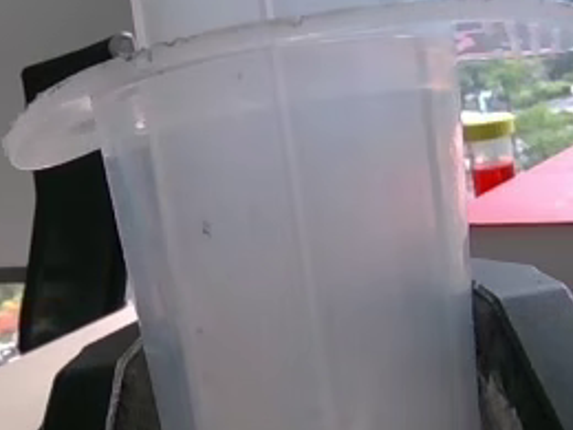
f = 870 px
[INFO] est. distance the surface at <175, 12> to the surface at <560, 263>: 0.26 m
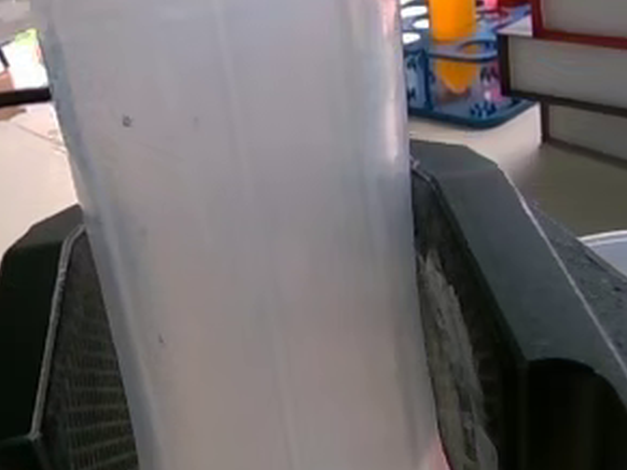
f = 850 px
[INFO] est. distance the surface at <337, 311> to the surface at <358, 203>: 0.01 m
